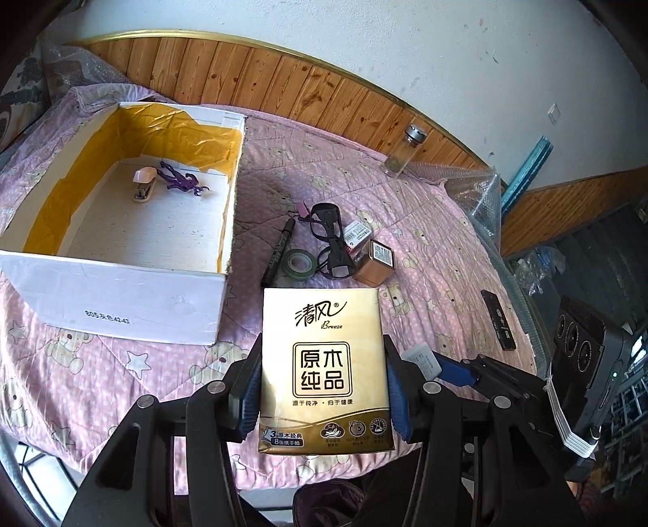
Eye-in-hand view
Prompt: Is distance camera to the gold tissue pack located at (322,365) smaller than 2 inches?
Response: no

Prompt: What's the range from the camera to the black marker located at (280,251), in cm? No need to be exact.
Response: 33 centimetres

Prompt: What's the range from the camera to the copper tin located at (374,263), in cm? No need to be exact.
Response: 35 centimetres

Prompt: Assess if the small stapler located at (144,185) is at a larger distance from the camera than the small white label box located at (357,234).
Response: no

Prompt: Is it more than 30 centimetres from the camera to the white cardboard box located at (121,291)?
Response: no

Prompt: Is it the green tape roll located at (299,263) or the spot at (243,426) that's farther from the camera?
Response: the green tape roll located at (299,263)

